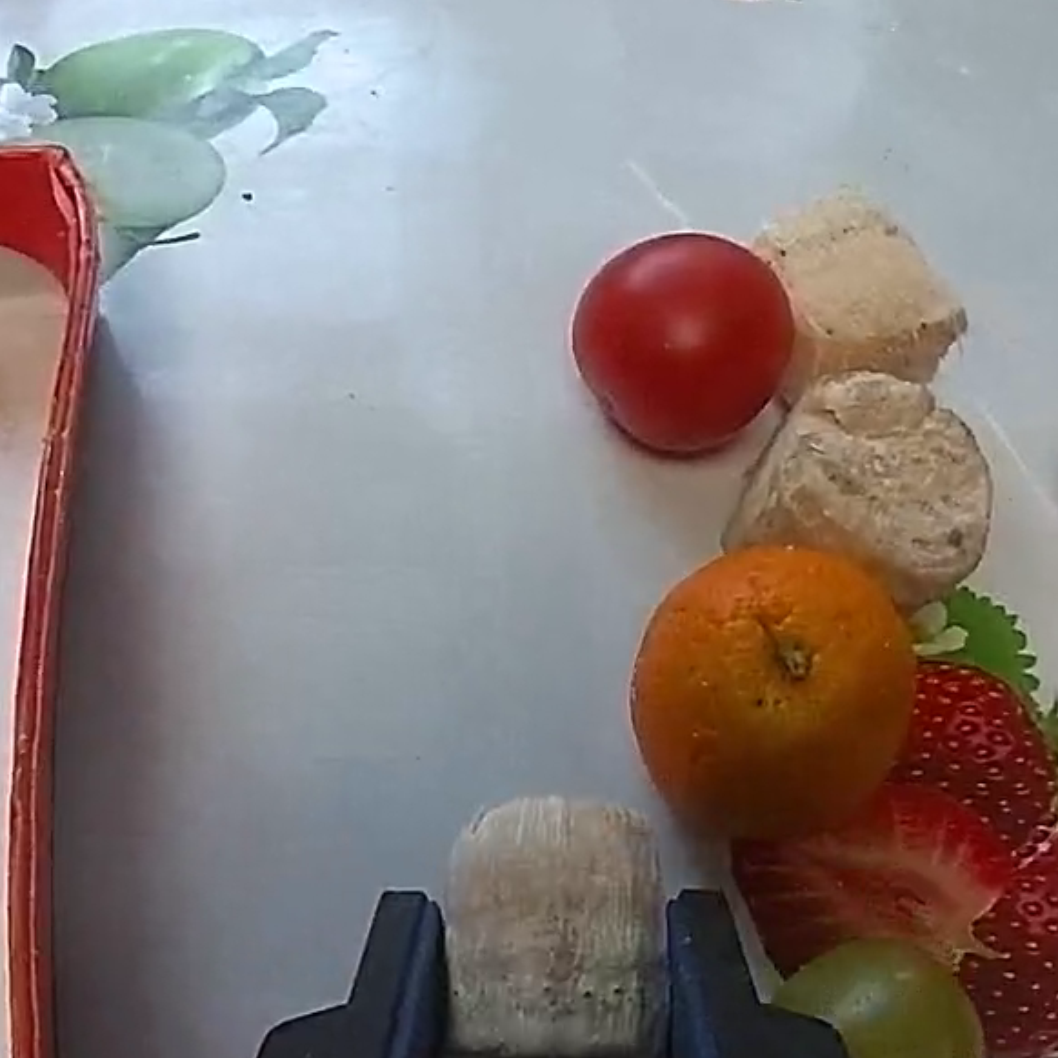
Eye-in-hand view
Operator: If the photo is cropped starting at the upper edge, would the orange @ 775,689 be removed before the green grape @ 877,1024?
Robot: yes
Operator: If the image is read out row by row starting from the top, is the beige block @ 553,926 reached before the orange @ 775,689?
Robot: no
Operator: If the beige block @ 553,926 and the orange @ 775,689 exchange spots in this image, where does the beige block @ 553,926 sit relative to the orange @ 775,689, right or left?
Robot: right
Operator: If a marble started at the orange @ 775,689 and rolled straight toward the left edge of the photo, would it cross the photo's centre line?
Robot: yes
Operator: Horizontally speaking, is the beige block @ 553,926 between the green grape @ 877,1024 and the right edge of the image?
Robot: no
